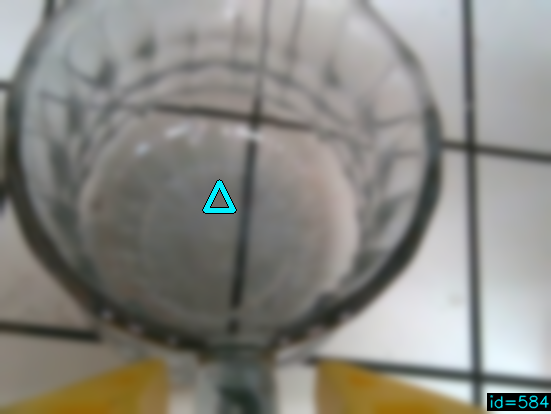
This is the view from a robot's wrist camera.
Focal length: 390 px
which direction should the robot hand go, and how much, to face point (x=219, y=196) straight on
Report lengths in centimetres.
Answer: 0.9 cm left, 1.5 cm up.
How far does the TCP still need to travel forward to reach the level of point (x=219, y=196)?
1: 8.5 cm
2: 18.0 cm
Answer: 1
